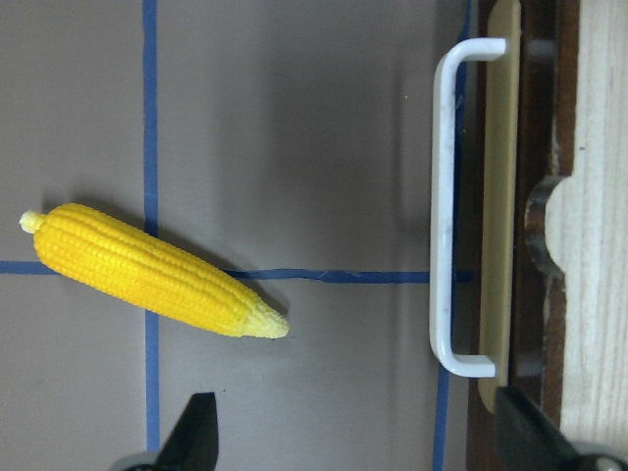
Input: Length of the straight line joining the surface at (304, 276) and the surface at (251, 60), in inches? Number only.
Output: 6.9
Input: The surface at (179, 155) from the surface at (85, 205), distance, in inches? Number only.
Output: 3.2
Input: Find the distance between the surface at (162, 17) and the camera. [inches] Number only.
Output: 13.4
